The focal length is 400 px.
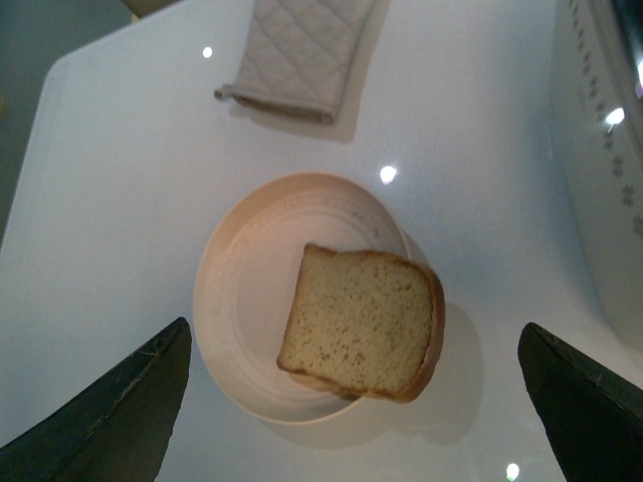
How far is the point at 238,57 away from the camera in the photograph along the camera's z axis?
1.721 feet

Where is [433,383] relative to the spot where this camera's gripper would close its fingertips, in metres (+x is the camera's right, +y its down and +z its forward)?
(0.081, 0.087, 0.216)

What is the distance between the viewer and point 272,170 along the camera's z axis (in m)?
0.446

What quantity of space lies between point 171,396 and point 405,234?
0.295 meters

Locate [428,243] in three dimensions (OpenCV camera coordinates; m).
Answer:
(0.093, -0.002, 0.349)

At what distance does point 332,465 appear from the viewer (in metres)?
0.330

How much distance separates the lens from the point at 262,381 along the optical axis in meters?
0.367

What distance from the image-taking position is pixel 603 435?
7.4 cm

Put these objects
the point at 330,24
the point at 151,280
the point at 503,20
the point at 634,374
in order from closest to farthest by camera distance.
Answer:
the point at 634,374 → the point at 503,20 → the point at 330,24 → the point at 151,280

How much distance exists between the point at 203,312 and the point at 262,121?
23.3 centimetres

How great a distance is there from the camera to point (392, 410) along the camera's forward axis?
1.061 feet

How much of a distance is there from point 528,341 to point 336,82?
362mm

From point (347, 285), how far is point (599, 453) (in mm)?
250

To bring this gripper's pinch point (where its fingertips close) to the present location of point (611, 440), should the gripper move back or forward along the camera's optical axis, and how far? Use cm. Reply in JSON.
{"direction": "back", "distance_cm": 2.8}

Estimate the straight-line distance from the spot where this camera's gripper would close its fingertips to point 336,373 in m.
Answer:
0.218

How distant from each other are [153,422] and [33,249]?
66.7 centimetres

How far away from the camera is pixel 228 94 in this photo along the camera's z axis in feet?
1.533

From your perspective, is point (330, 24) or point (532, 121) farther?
point (330, 24)

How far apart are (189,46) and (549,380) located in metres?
0.635

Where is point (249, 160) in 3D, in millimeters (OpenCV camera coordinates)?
(-83, -99, 465)

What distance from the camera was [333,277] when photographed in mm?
335

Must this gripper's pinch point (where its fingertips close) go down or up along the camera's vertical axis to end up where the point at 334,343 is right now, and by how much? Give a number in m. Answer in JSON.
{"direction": "down", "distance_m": 0.055}

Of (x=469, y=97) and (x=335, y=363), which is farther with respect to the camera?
(x=469, y=97)

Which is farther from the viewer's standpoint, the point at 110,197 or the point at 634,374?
the point at 110,197

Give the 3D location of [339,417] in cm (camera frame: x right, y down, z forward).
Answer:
(1.5, 14.6, 33.9)

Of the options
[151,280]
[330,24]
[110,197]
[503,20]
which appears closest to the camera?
[503,20]

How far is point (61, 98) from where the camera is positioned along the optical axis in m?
0.702
